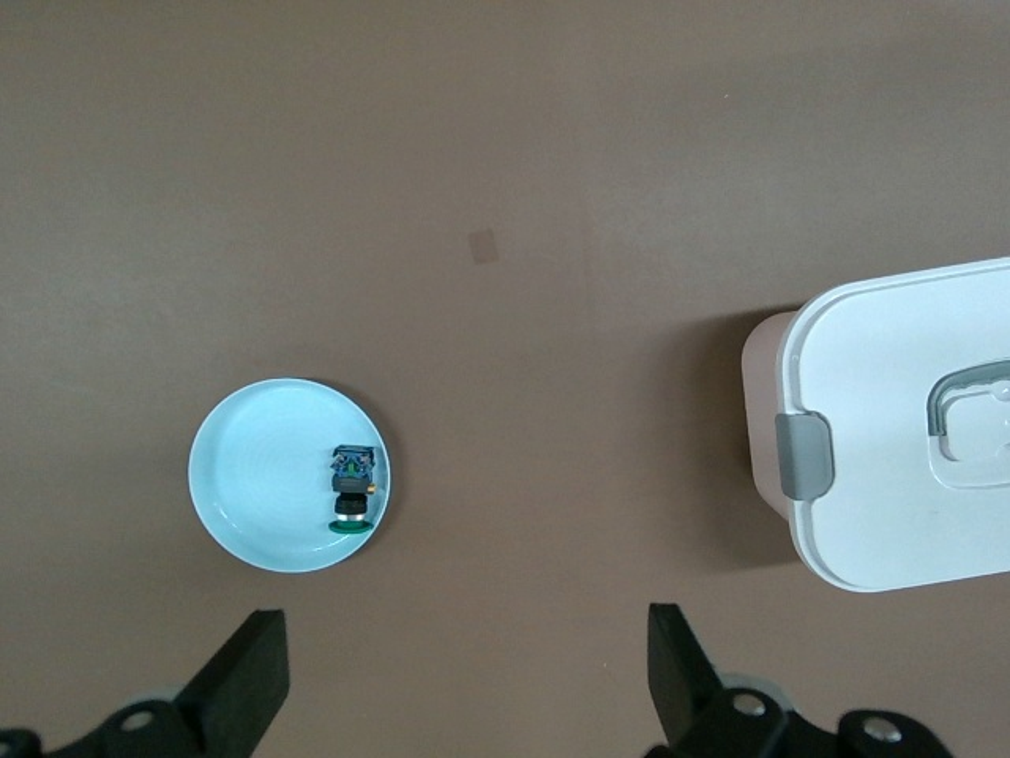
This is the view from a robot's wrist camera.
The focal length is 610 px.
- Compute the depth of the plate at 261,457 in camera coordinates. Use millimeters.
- Estimated at 581 millimeters.
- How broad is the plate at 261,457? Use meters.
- About 0.185 meters.
